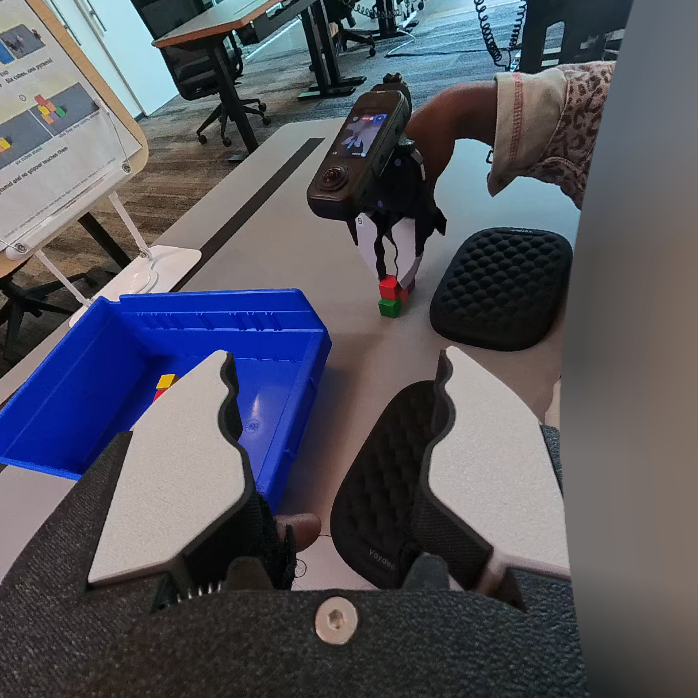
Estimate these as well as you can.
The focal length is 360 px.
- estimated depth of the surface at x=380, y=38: 12.6 ft
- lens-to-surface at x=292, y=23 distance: 17.0 ft
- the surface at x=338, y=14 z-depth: 11.2 ft
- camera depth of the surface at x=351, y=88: 10.3 ft
